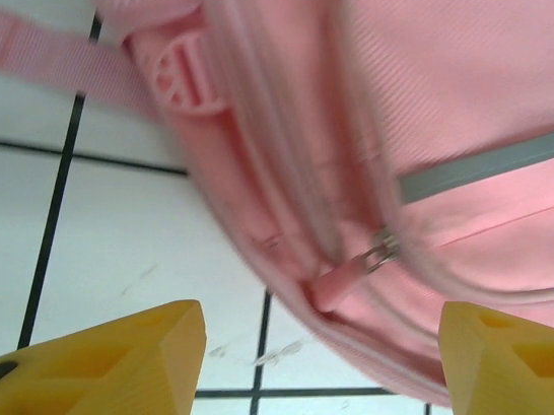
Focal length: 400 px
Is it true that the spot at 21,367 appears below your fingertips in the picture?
yes

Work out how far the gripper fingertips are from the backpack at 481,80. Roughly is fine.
approx. 4 inches

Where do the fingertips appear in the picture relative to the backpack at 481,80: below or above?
below

